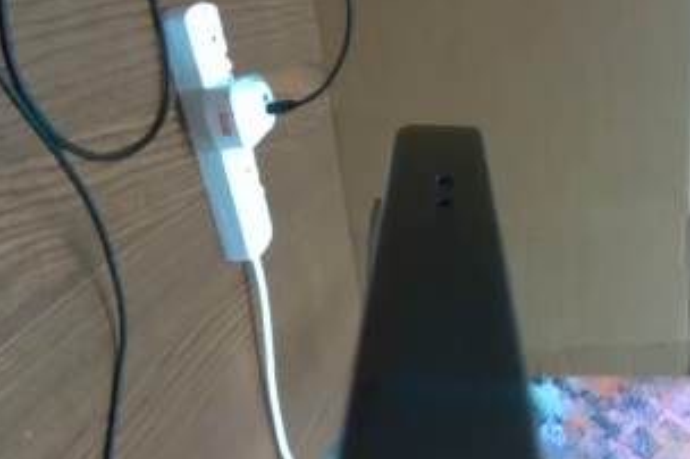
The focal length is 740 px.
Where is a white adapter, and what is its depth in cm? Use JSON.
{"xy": [223, 98], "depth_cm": 55.4}
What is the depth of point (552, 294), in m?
0.947
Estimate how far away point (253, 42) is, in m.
0.702
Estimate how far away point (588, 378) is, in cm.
100.8
